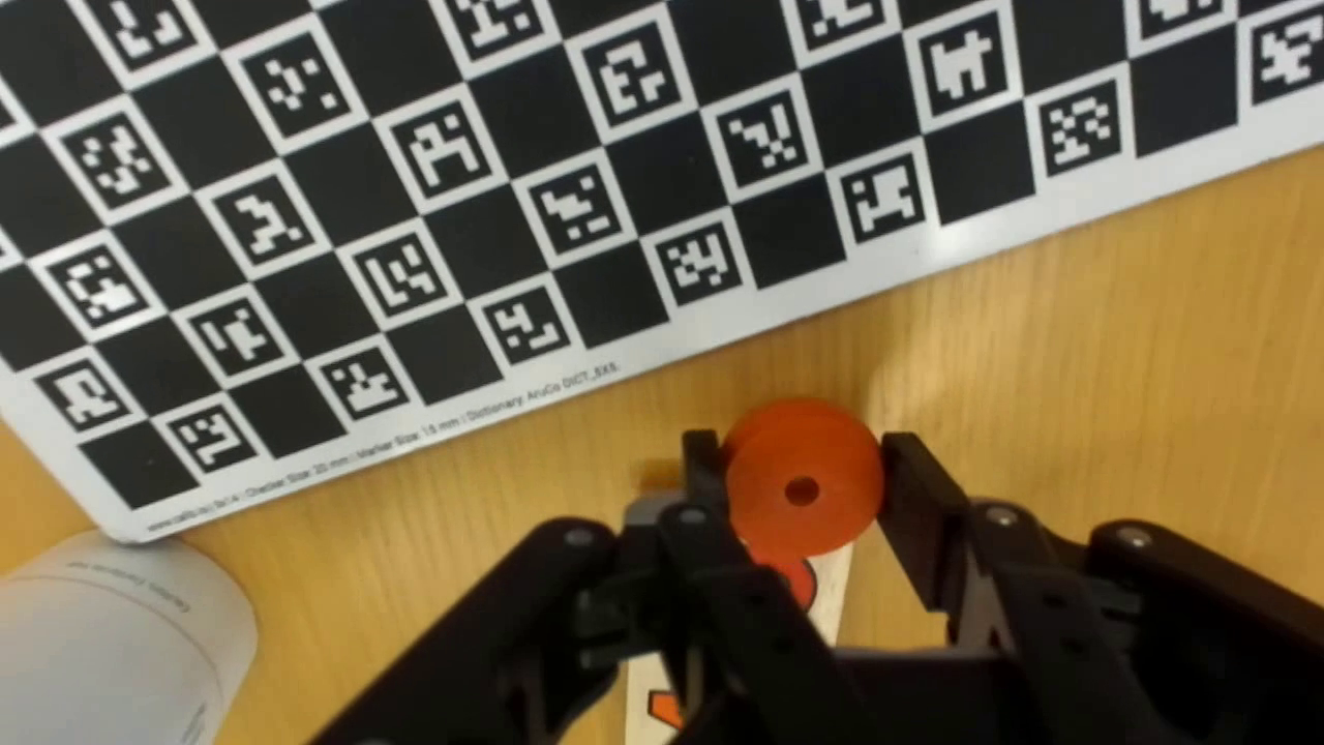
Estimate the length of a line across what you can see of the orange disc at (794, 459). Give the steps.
True size: about 3.6 cm
Edge pixels: (769, 402), (835, 549)
Size in the image = sqrt((835 - 769)^2 + (549 - 402)^2) = 161 px
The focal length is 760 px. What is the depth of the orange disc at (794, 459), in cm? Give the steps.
Depth = focal length * true size / size in the image = 760 * 3.6 / 161 = 17.0 cm
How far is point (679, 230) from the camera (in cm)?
15.7
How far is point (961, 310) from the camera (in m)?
0.17
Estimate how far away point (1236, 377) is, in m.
0.18
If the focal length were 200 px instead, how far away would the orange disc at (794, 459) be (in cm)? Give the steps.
Depth = focal length * true size / size in the image = 200 * 3.6 / 161 = 4.5 cm
